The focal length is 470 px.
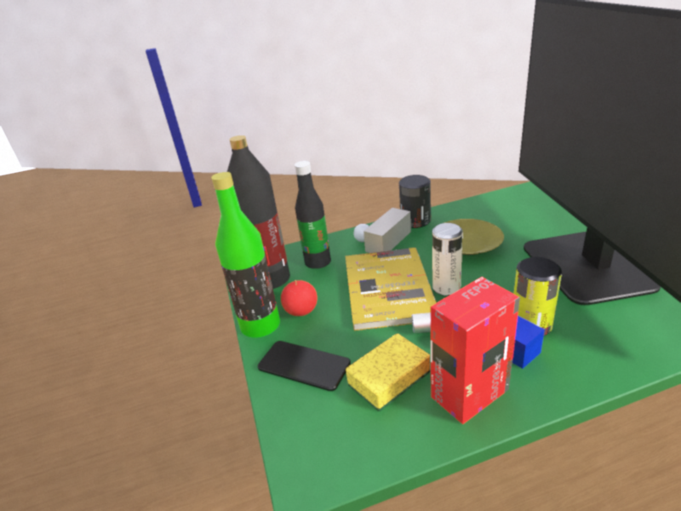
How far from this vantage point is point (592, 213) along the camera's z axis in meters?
0.863

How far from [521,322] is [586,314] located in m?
0.157

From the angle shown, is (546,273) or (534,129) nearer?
(546,273)

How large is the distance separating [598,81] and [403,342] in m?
0.549

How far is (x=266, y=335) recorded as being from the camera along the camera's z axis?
85.3cm

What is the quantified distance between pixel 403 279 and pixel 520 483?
968 mm

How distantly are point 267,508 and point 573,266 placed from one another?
3.913 feet

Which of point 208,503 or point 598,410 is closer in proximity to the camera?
point 598,410

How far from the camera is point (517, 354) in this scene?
2.352ft

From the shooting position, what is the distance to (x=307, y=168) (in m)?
0.917

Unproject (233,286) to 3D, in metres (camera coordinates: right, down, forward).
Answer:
(-0.182, 0.053, 0.795)

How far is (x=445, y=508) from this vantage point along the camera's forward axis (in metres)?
1.430

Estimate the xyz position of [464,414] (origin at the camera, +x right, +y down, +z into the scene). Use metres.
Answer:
(0.170, 0.218, 0.640)

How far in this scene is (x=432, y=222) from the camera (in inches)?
44.72

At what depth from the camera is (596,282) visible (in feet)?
2.831

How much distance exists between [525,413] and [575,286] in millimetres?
314

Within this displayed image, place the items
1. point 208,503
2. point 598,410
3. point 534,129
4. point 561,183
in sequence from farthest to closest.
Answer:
1. point 208,503
2. point 534,129
3. point 561,183
4. point 598,410

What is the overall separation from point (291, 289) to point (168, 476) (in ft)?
3.794

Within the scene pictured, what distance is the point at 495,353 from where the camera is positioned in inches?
24.43

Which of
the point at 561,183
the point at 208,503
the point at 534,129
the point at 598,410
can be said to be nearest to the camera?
the point at 598,410

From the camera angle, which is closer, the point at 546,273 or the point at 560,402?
the point at 560,402

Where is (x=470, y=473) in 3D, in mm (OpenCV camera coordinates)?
(421, 707, 1513)

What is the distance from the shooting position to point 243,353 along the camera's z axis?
819 millimetres
